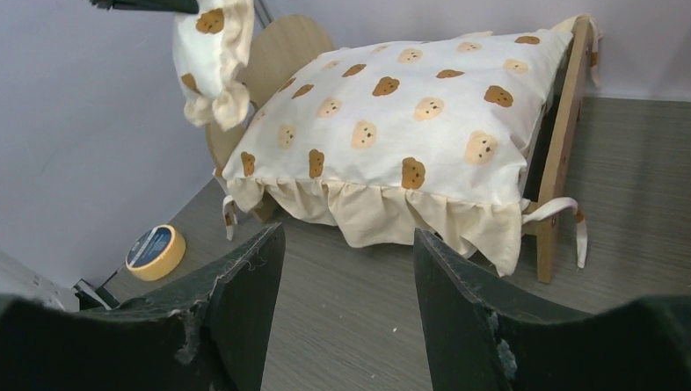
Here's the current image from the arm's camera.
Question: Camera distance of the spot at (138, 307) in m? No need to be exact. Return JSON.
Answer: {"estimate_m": 0.07}

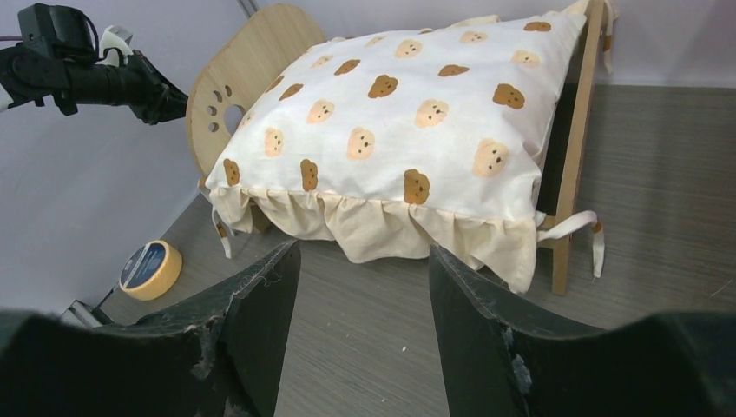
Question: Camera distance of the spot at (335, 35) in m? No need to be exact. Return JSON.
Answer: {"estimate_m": 0.85}

